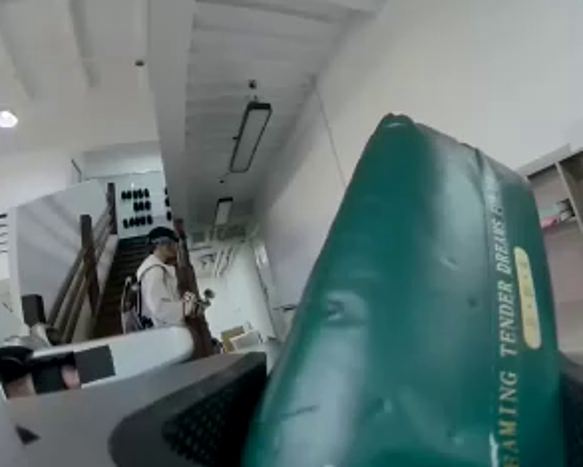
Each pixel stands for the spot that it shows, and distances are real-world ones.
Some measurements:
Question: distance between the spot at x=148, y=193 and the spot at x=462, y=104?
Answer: 7.43 m

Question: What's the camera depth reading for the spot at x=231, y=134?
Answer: 3.20 m

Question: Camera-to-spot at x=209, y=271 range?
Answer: 6.23 m

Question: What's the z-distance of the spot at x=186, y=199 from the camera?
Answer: 4.27 m

